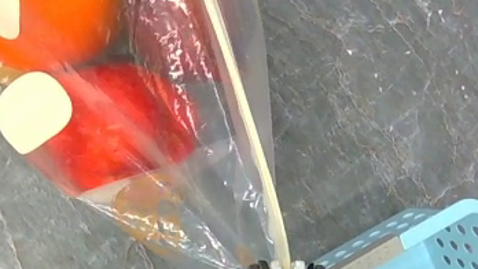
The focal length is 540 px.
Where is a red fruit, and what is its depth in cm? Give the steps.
Location: (132, 120)
Endpoints: (50, 139), (188, 96)
Apparent span = sqrt((188 - 50)^2 + (139 - 96)^2) = 145 px
Physical span: about 4.9 cm
Depth = focal length * physical span / apparent span = 540 * 4.9 / 145 = 18.2 cm
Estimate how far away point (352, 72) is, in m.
0.39
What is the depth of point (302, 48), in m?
0.37
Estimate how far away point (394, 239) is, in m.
0.32
